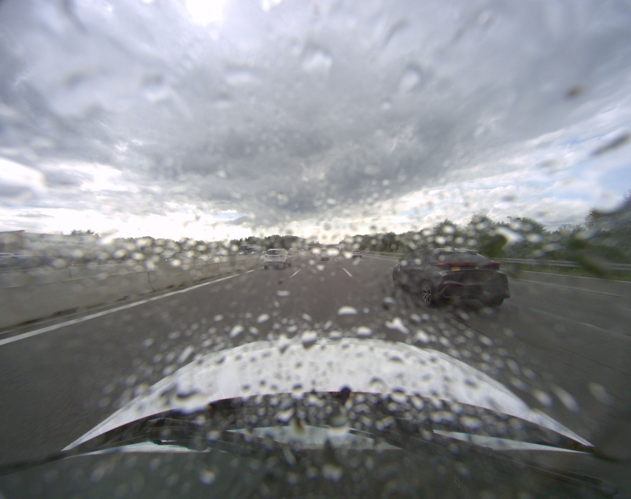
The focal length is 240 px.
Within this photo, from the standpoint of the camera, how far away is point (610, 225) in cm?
1506

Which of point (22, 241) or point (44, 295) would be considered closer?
point (44, 295)

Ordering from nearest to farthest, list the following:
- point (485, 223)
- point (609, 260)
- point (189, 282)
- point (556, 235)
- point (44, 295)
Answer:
point (44, 295) → point (189, 282) → point (609, 260) → point (556, 235) → point (485, 223)

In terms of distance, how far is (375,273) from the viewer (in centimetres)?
1491

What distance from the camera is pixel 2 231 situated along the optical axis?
1827 cm

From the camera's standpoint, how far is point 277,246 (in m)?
17.3

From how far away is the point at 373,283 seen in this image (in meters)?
10.5

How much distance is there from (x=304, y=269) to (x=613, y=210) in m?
20.6

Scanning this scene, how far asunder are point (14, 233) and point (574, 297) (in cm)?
3644

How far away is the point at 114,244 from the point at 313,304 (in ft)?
106

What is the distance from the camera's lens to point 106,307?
250 inches

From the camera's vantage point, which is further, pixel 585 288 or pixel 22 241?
pixel 22 241

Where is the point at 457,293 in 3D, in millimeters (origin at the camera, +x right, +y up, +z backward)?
(2734, -892, -4703)

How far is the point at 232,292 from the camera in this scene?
876 cm

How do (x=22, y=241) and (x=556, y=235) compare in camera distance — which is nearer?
(x=556, y=235)

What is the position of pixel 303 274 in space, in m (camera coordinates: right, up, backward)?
(-1.05, -1.65, -15.13)

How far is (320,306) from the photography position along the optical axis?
6.38 metres

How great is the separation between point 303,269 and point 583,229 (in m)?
20.4

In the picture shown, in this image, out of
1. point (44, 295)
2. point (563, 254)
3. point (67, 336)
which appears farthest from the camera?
point (563, 254)

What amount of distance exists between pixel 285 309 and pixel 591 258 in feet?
64.6

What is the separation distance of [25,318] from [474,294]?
9.58 meters

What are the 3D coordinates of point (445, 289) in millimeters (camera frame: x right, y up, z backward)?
(2733, -887, -5138)

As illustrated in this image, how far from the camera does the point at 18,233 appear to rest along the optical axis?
20218 millimetres
